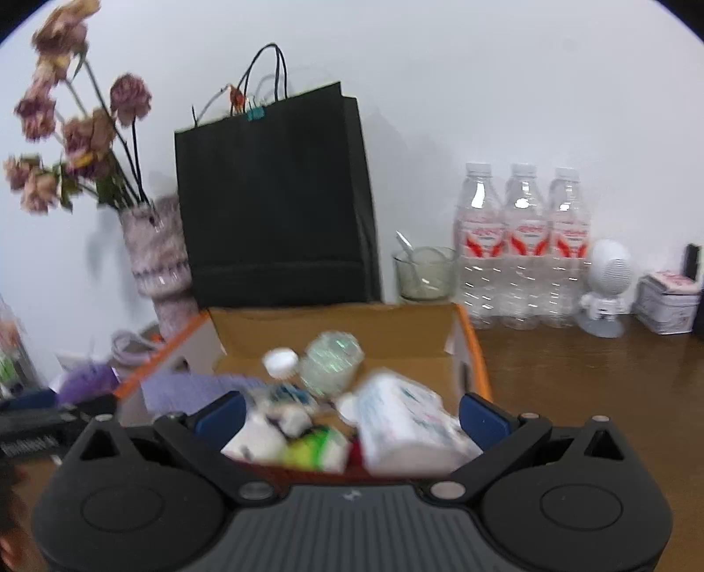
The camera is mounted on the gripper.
- farther one between the spot at 82,391 and the spot at 416,245: the spot at 416,245
- farther one between the spot at 404,410 and the spot at 213,343: the spot at 213,343
- farther one between the spot at 111,497 and the spot at 259,115: the spot at 259,115
